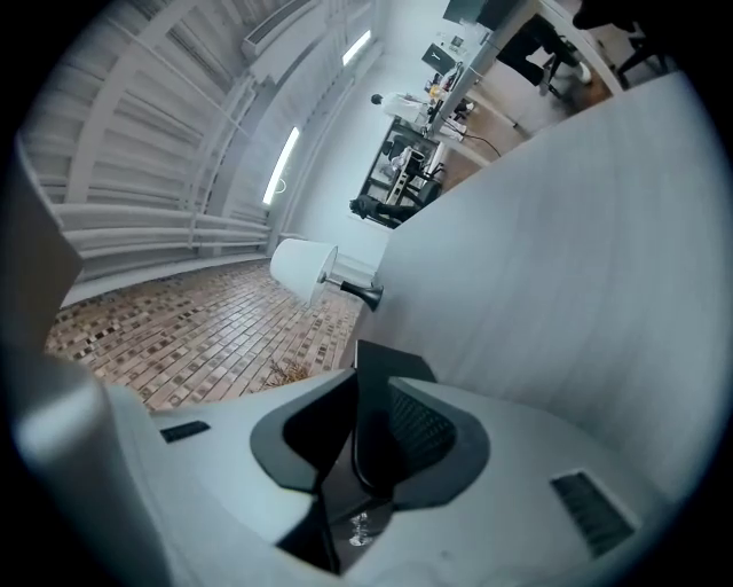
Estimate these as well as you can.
Question: I want to know how far the surface at (459,159) is from the camera.
(1) 2 feet
(2) 7 feet
(3) 3 feet
(4) 4 feet
Answer: 2

Question: I want to know how far the surface at (249,378) is from the camera. Round it.
Answer: 2 feet

Question: I want to know how far the surface at (436,175) is from the camera.
(1) 22 feet
(2) 14 feet
(3) 9 feet
Answer: 3

Question: I want to know how far the surface at (381,184) is from the camera.
(1) 5 feet
(2) 11 feet
Answer: 2

Question: I want to know how far the surface at (277,221) is from the camera.
(1) 63 feet
(2) 18 feet
(3) 9 feet
(4) 33 feet
Answer: 3

Question: does the surface at (361,432) exceed 0.5 feet in distance from the camera
(1) Yes
(2) No
Answer: 2

Question: Distance from camera to the surface at (385,310): does it exceed 0.8 feet?
(1) No
(2) Yes
Answer: 2

